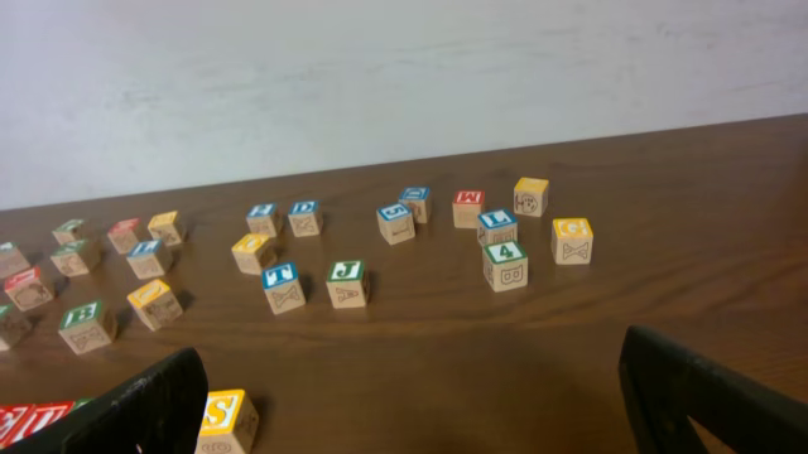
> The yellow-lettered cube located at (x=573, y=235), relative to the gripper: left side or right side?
Right
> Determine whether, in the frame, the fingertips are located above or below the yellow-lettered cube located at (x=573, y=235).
Below
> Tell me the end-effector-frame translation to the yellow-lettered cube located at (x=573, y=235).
15.0 cm to the right, 8.5 cm down and 25.0 cm forward
